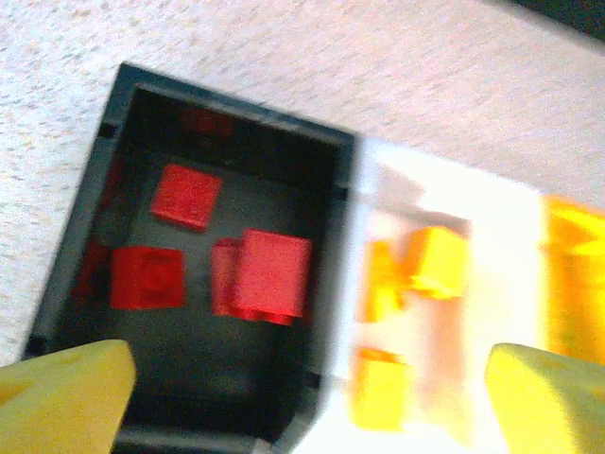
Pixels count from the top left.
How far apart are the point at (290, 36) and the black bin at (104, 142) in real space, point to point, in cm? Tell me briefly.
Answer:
Roughly 18.8 centimeters.
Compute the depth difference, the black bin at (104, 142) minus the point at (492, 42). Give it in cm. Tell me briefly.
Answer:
Depth difference is -19.4 centimeters.
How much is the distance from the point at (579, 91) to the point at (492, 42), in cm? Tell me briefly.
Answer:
It's about 11.3 centimeters.
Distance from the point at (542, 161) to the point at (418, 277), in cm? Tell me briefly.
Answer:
I get 20.0 centimeters.
